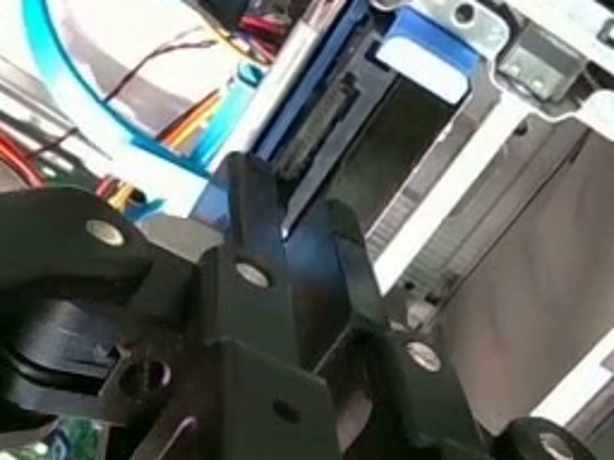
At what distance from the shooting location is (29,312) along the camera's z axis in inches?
4.02

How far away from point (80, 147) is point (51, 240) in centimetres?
25.3

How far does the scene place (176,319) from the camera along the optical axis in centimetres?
11.7

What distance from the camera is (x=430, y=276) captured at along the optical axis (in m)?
0.359

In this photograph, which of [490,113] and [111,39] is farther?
[111,39]

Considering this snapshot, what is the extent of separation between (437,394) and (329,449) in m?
0.034

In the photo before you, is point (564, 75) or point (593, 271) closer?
point (564, 75)

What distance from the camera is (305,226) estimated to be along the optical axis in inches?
6.33

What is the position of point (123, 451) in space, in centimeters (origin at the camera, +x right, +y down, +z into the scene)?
(-2.2, 2.7, 11.1)

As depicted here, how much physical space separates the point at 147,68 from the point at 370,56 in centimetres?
17.7

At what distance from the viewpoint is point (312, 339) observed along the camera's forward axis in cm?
13.7

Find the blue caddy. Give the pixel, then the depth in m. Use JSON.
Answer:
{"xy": [401, 80], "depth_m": 0.180}

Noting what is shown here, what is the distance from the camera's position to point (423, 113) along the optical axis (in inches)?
7.17

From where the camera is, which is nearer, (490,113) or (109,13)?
(490,113)

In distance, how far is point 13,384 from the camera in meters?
0.105

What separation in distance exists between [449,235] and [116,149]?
0.199m

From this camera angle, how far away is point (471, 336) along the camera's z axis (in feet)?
1.045

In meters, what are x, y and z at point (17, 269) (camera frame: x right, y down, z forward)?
(-0.030, 0.004, 0.097)
